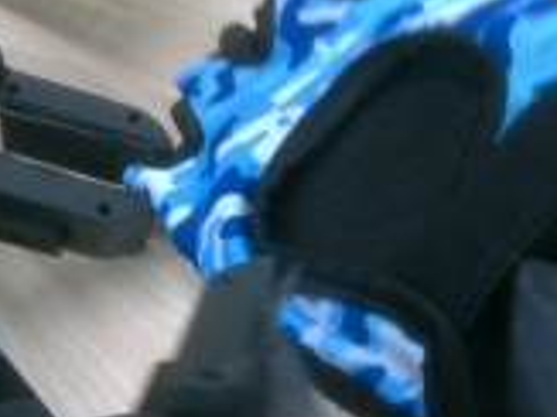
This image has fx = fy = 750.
I need the actual distance from point 500,254 to point 346,326, not the on-screen one. In inches, please. -> 1.4
how much deeper in the frame is point 90,264 than point 346,326
In inches, please. -> 2.8
is point 240,131 further away than 13 inches from cam -> Nope
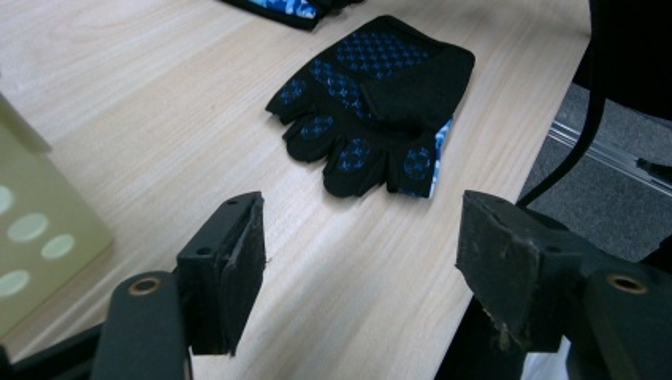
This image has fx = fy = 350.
I need the actual distance from point 48,295 to point 122,41, not the on-screen one. In inches, please. -> 5.8
how much deeper in the frame is point 484,106 than point 397,331
In inches, please. -> 2.9
is point 504,59 further away than 6 inches from cam -> Yep
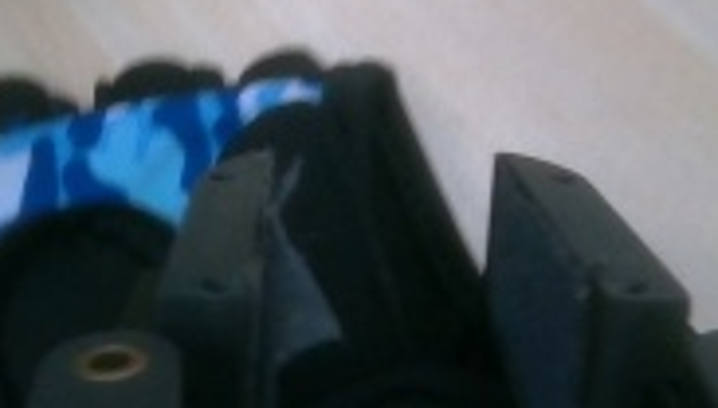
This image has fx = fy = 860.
I need the actual distance from point 41,131 to point 708,21, not the on-screen one. In inches, please. -> 4.5
how much deeper in the frame is point 708,21 than point 41,131
In inches, please. -> 0.8
is point 307,170 further away than 3 inches from cam -> Yep
